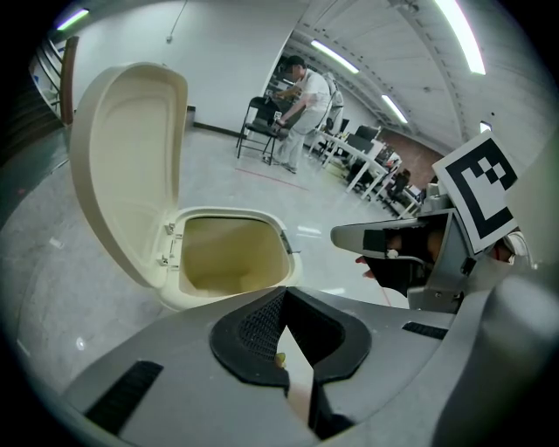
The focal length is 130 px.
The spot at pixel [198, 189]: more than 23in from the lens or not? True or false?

true

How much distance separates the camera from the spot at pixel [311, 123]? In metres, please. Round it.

1.33m

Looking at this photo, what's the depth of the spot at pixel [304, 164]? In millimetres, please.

2401mm

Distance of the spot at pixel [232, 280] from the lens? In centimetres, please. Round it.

47cm

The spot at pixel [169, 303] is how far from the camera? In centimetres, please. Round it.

13cm

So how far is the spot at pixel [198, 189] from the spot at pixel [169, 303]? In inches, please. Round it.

35in

